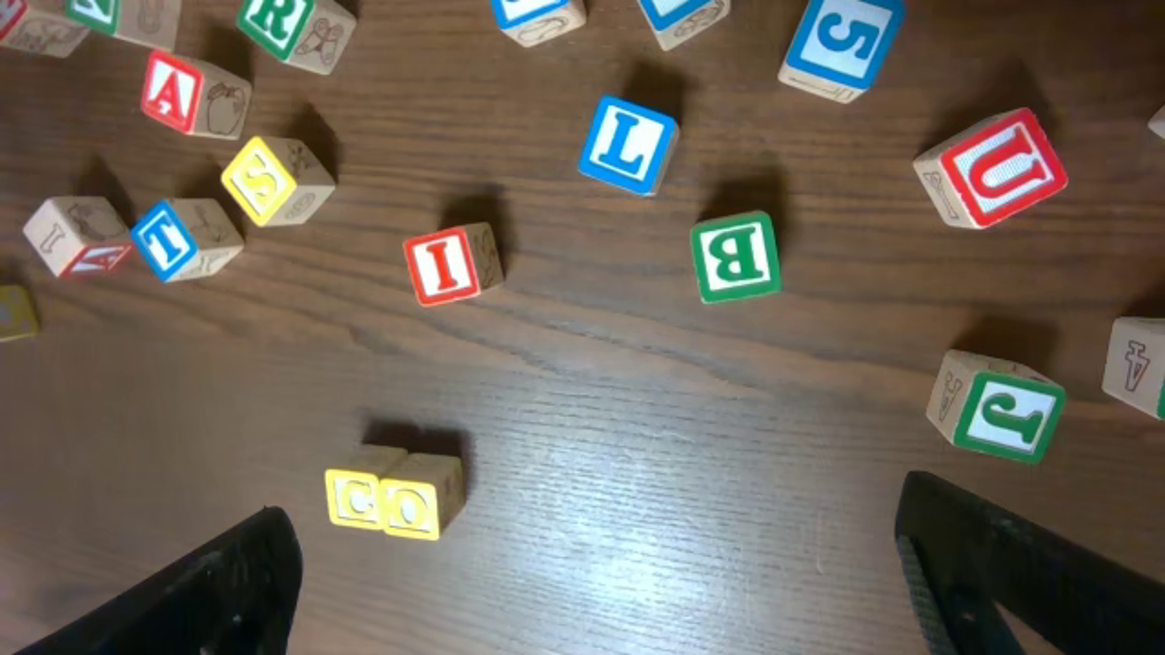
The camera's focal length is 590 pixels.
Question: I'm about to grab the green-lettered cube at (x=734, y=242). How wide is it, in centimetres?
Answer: Close to 2.9 centimetres.

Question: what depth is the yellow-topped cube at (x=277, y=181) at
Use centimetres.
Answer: It's roughly 26.1 centimetres from the lens.

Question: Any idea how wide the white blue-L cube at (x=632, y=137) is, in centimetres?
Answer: Close to 3.1 centimetres.

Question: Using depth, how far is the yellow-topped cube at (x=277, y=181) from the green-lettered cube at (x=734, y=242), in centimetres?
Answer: 19.9 centimetres or so.

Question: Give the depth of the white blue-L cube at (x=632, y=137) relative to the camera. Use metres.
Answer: Looks like 0.221 metres.

